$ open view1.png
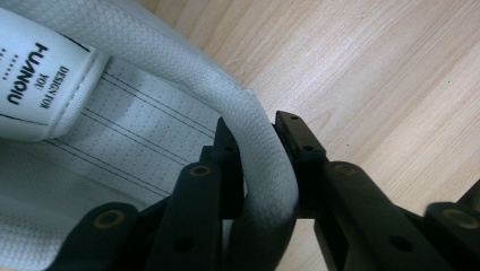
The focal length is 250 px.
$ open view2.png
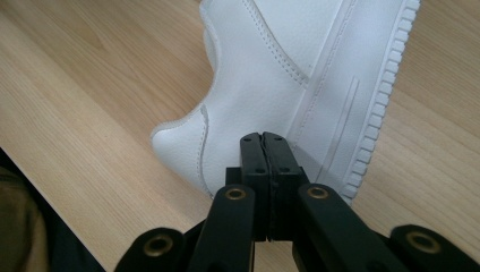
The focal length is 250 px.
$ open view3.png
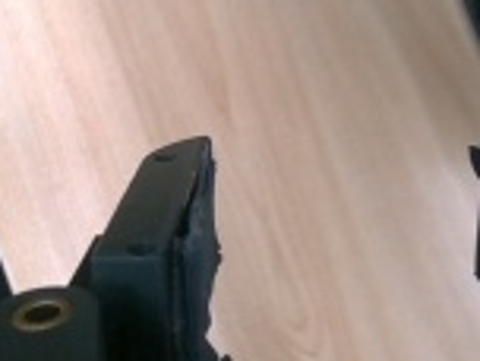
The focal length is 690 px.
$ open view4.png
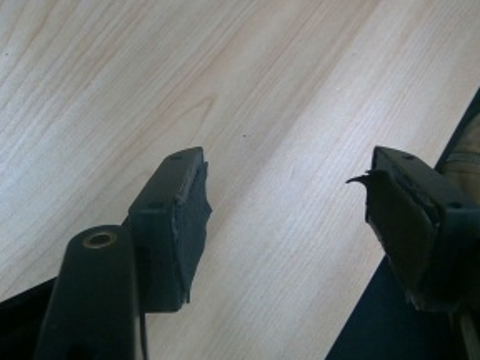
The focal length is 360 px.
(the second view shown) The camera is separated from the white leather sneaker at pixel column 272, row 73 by 0.12 m.
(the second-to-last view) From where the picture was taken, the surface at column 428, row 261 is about 0.32 m away.
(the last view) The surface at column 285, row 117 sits 0.19 m from the camera.
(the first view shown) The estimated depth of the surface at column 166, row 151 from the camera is 0.13 m.
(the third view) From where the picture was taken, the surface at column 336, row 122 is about 0.32 m away.
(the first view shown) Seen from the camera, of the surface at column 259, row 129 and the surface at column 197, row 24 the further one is the surface at column 197, row 24.
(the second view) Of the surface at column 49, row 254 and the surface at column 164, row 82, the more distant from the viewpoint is the surface at column 49, row 254.
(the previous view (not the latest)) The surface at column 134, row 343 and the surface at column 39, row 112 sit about 0.27 m from each other.
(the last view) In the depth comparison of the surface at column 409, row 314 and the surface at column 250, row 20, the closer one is the surface at column 250, row 20.
